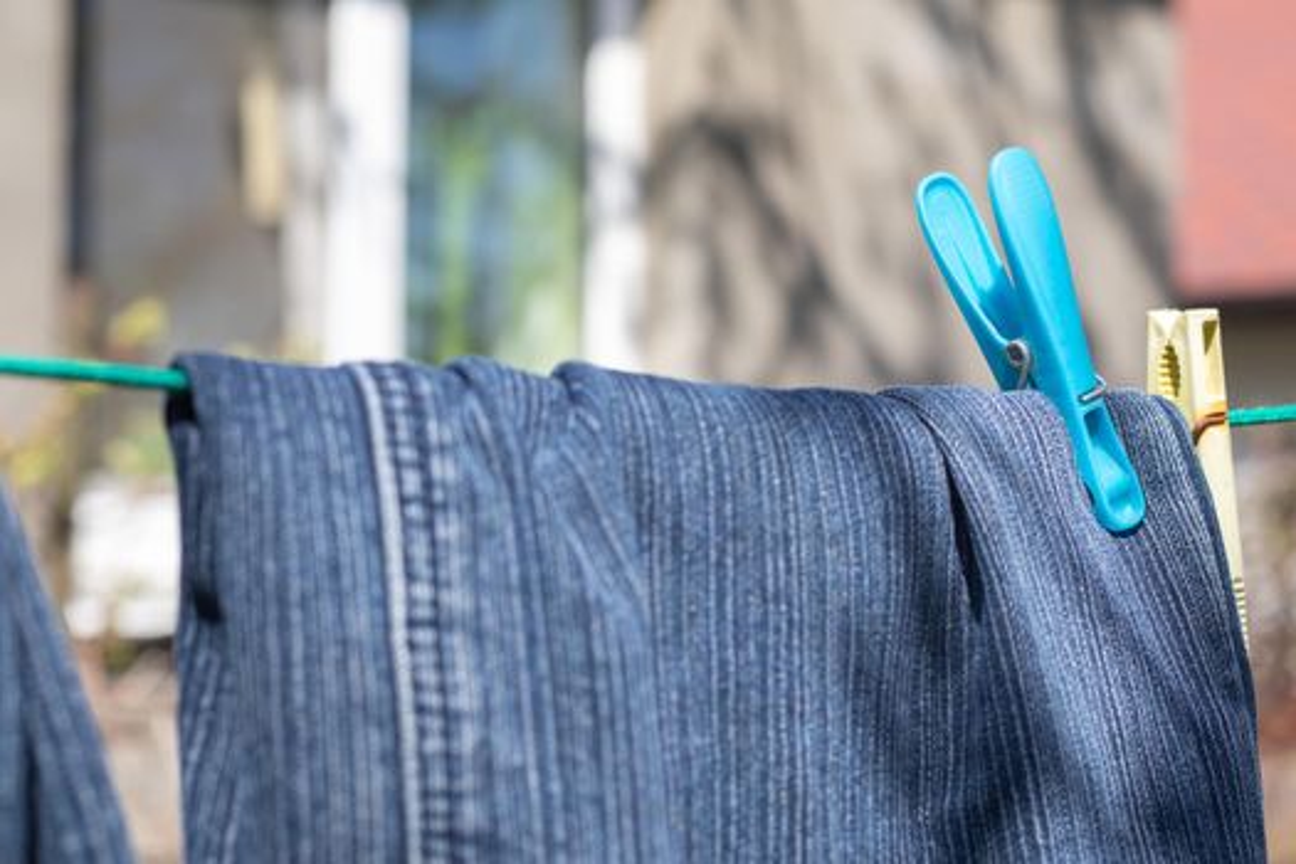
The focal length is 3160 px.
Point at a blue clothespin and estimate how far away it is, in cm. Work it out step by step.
Pixel: (1030, 317)
Endpoints: (946, 174), (1129, 529)
Size in the image = sqrt((1129 - 946)^2 + (529 - 174)^2) = 399 px
Real size: about 7.8 cm
Distance from the camera = focal length * real size / size in the image = 3160 * 7.8 / 399 = 61.8 cm
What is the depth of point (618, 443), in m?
0.548
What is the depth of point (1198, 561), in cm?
60.9
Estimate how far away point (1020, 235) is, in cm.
61.1
